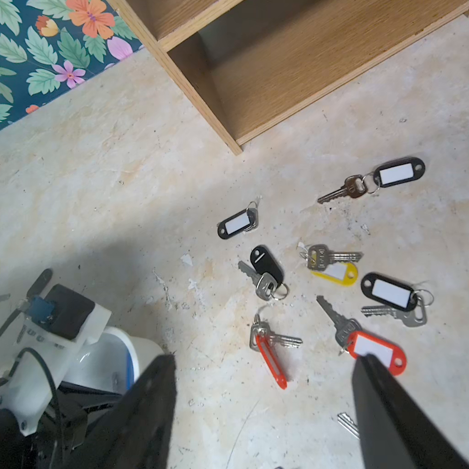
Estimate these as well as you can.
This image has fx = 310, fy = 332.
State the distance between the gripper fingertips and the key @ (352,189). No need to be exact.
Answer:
Close to 258 millimeters.
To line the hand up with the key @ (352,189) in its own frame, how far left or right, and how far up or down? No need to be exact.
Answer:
To line the gripper up with the key @ (352,189) in its own frame, it should move 101 millimeters to the right and 50 millimeters down.
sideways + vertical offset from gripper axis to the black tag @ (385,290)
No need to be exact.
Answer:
It's 116 millimeters to the right and 105 millimeters down.
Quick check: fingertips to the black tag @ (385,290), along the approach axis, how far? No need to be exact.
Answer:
About 151 millimeters.
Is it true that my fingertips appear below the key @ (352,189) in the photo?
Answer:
Yes.
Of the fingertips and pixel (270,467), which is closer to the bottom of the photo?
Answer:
Pixel (270,467) is nearer the bottom of the photo than the fingertips.
